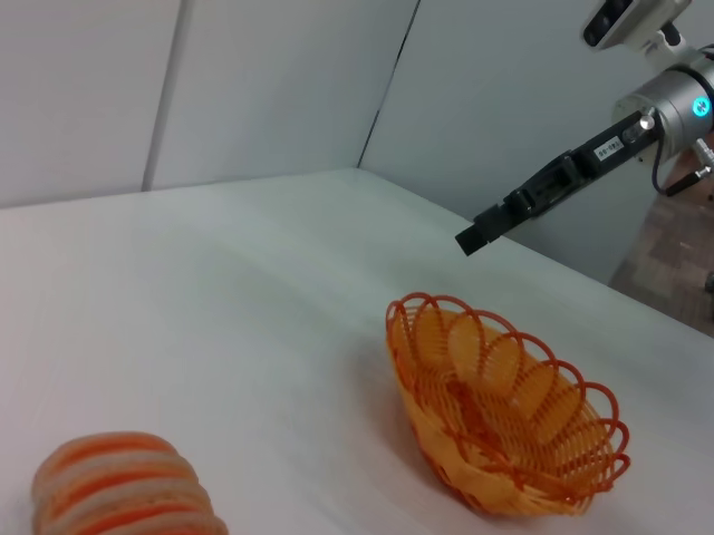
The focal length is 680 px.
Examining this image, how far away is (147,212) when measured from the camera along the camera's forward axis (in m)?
0.553

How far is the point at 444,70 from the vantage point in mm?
868

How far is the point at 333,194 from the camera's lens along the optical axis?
781 mm

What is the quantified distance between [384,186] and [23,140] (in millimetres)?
506

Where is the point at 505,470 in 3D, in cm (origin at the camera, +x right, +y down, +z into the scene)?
(7.3, 9.3, 31.8)

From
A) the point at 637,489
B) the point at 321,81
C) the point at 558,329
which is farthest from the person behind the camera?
the point at 321,81

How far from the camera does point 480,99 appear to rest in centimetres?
85.9

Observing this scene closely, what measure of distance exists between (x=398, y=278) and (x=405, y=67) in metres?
0.389

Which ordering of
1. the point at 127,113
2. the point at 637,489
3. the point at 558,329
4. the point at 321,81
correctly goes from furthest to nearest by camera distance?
the point at 321,81 > the point at 558,329 > the point at 127,113 > the point at 637,489

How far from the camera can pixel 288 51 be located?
0.666m

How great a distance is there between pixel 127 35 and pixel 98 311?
214 mm

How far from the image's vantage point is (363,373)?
1.437 ft

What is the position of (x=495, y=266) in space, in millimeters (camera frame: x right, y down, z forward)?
(158, -4, 734)

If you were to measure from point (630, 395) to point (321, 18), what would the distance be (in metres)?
0.455

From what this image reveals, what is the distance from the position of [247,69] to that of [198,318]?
0.291m

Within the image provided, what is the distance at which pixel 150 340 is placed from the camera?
391mm

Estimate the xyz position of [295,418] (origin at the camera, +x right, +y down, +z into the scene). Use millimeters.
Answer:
(-30, 81, 371)

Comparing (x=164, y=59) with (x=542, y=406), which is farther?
(x=164, y=59)

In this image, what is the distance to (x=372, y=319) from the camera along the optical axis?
1.684ft

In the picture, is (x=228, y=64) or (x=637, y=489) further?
(x=228, y=64)

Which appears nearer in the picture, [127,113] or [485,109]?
[127,113]

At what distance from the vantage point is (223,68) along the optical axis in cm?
59.8

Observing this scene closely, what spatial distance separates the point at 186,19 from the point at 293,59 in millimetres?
167
